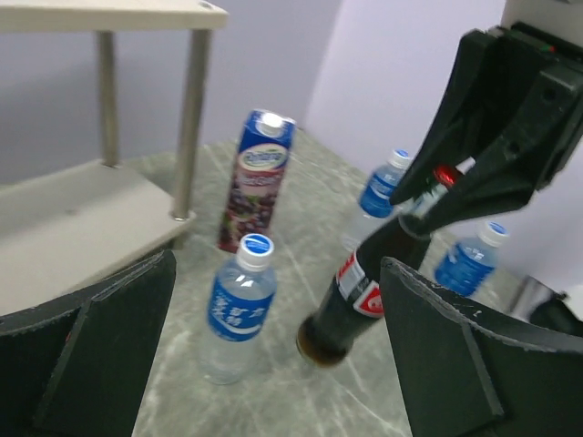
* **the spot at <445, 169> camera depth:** 24 centimeters
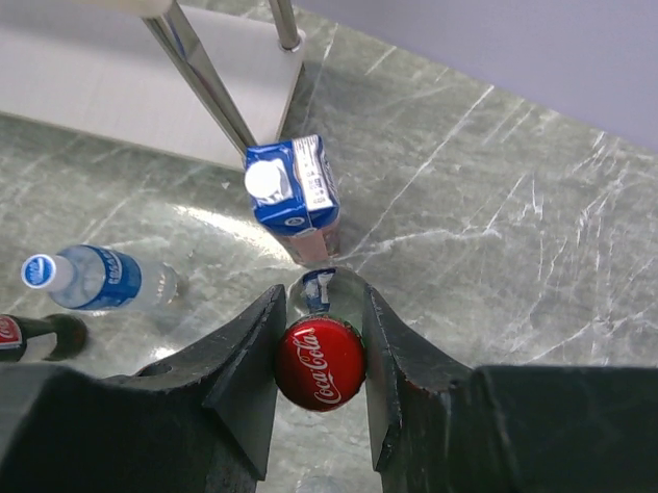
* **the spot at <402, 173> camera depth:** 55 centimeters
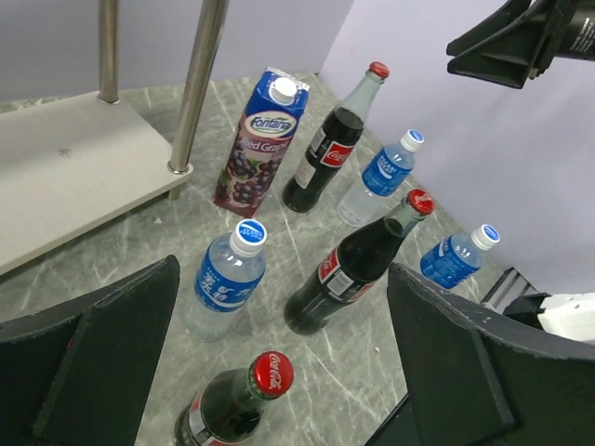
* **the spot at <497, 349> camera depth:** 7 centimeters
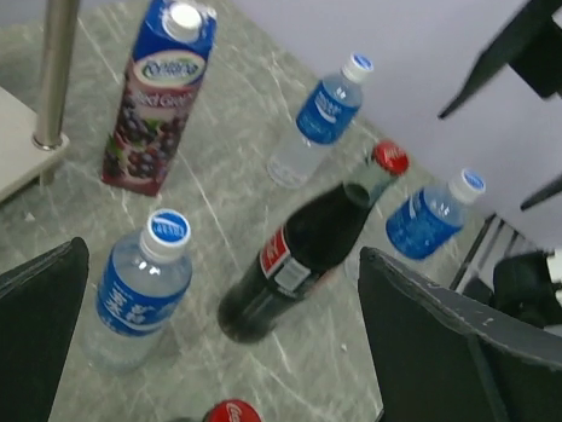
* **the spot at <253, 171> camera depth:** 68 centimeters
